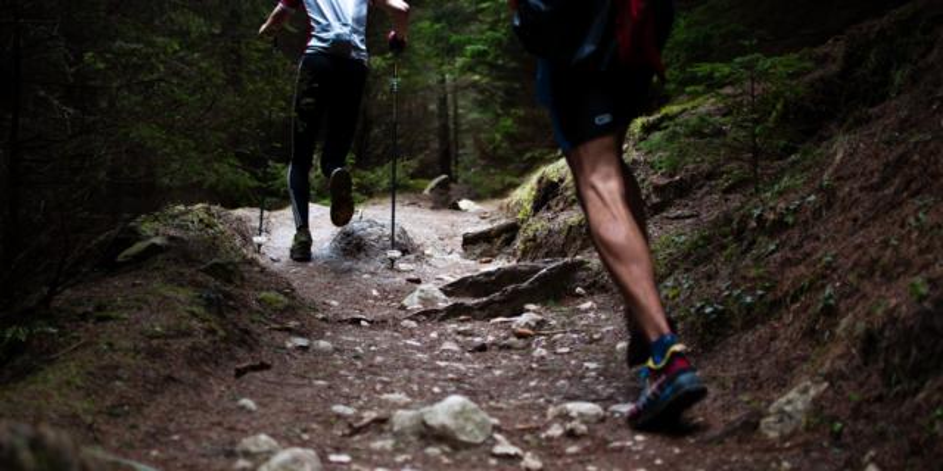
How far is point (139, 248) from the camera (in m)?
4.164
